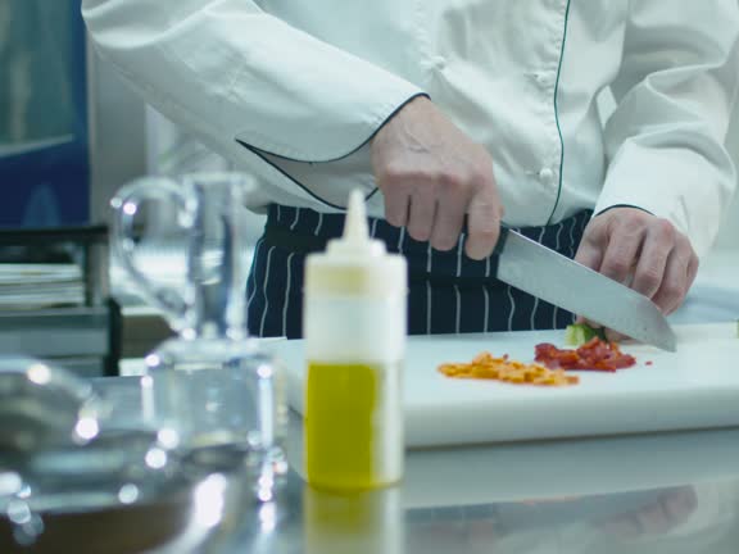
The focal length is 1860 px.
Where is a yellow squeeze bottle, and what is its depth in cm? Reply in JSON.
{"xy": [354, 360], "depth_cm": 121.5}
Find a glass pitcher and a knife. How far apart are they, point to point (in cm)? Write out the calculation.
Glass pitcher: at (205, 322), depth: about 122.7 cm
Knife: at (580, 290), depth: about 171.6 cm
Difference across the image: about 27.0 cm
Depth difference = 171.6 - 122.7 = 48.9 cm
Straight-line distance = sqrt(difference across the image^2 + depth difference^2) = sqrt(27.0^2 + 48.9^2) = 55.9 cm
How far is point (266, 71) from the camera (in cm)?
169.5
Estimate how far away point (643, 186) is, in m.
1.92
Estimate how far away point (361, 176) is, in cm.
181.9
